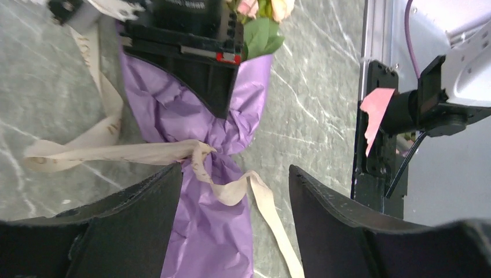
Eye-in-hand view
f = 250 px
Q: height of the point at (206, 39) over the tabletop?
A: roughly 10.1 cm
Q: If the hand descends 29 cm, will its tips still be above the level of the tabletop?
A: no
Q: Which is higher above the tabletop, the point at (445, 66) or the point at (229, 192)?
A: the point at (445, 66)
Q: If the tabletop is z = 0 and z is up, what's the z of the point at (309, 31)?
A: roughly 0.0 cm
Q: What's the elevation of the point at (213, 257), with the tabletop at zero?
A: roughly 7.5 cm
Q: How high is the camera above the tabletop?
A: roughly 27.5 cm
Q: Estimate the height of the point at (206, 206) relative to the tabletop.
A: roughly 6.9 cm
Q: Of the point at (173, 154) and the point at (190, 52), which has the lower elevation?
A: the point at (173, 154)
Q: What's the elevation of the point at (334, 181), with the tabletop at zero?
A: roughly 0.0 cm
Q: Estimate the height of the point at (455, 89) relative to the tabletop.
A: roughly 14.3 cm
